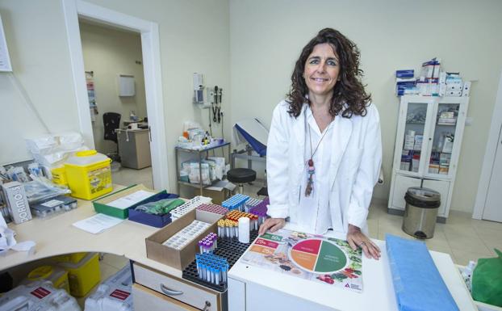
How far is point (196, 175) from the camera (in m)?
2.957
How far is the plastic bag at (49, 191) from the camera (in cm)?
164.7
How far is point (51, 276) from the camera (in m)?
1.829
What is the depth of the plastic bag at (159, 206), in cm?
147.9
